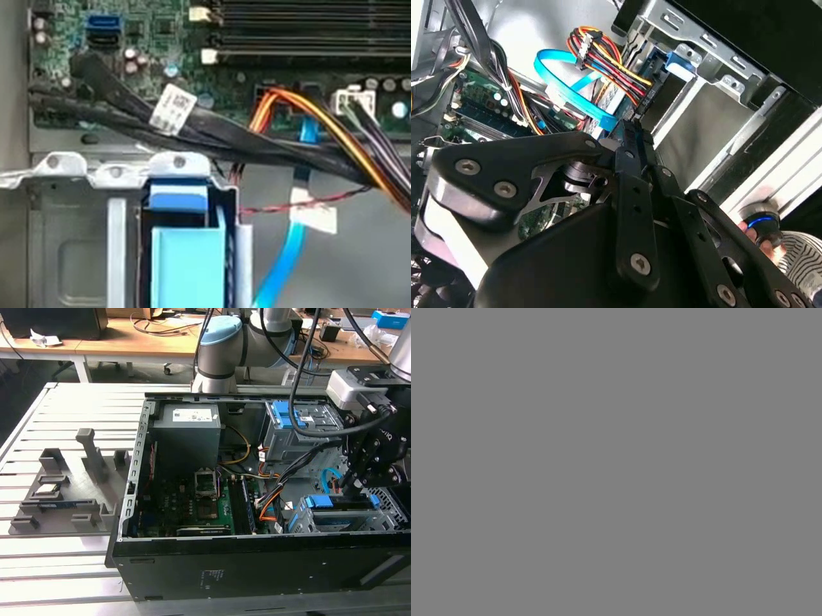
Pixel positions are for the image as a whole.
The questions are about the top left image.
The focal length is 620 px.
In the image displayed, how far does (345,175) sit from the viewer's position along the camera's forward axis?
0.879ft

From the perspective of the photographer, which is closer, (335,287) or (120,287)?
(120,287)

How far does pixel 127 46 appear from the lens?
0.312 metres

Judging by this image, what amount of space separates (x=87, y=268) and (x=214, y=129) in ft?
0.418

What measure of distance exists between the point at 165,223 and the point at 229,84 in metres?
0.150

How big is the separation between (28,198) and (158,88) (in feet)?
0.301

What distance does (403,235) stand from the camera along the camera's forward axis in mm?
340

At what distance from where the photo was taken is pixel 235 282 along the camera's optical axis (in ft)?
0.619

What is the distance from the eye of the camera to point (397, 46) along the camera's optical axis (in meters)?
0.310

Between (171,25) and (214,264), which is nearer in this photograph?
(214,264)

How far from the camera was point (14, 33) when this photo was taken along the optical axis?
285mm

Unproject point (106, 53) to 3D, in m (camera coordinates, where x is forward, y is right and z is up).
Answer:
(0.311, -0.051, 0.051)

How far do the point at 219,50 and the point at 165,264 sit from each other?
5.85 inches

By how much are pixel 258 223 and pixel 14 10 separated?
16.5 centimetres

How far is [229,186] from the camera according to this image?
0.189 meters

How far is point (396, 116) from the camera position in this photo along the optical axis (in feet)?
1.027

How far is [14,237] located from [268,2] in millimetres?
172

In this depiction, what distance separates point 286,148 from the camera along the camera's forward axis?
0.257 m

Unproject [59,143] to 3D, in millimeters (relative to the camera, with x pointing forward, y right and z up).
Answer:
(322, -77, 6)

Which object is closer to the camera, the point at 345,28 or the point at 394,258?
the point at 345,28

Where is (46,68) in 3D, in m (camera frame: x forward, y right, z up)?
(0.311, -0.082, 0.043)

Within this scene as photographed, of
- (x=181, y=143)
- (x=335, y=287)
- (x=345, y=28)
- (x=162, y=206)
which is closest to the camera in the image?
(x=162, y=206)

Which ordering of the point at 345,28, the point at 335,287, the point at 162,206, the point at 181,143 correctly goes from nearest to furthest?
1. the point at 162,206
2. the point at 181,143
3. the point at 345,28
4. the point at 335,287
